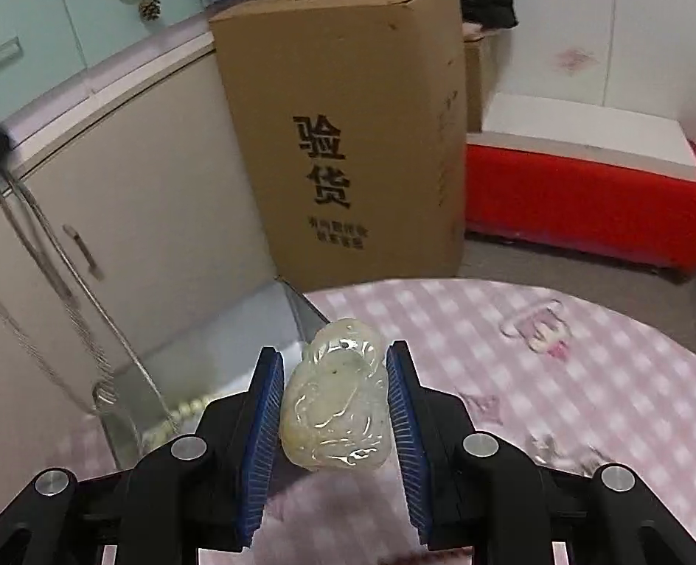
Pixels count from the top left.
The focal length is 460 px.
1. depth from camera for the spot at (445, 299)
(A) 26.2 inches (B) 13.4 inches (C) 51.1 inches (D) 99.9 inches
(B)
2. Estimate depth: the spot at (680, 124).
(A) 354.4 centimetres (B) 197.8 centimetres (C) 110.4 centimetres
(C)
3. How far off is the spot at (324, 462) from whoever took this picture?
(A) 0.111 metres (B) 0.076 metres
(A)
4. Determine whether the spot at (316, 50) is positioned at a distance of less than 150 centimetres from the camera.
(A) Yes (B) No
(A)
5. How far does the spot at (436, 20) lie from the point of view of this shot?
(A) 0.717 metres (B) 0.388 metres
(A)
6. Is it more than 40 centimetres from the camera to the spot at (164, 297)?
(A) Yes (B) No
(A)
